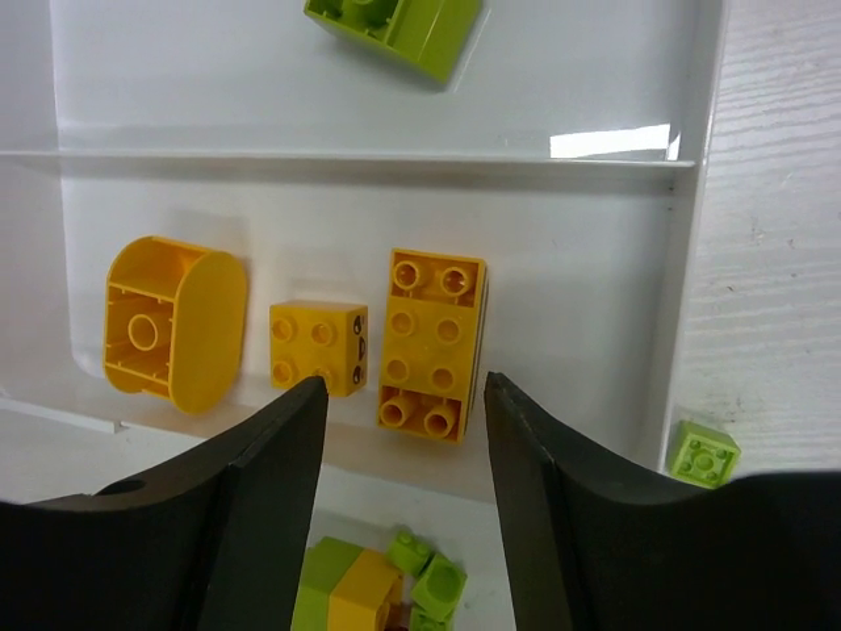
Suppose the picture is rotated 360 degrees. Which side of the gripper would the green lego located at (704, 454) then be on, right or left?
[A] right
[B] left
A
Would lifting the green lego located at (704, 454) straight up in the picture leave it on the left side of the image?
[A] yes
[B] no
B
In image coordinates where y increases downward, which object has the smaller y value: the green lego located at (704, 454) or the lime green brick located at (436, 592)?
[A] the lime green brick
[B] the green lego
B
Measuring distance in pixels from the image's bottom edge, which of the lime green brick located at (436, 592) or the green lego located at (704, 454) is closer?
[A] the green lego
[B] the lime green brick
B
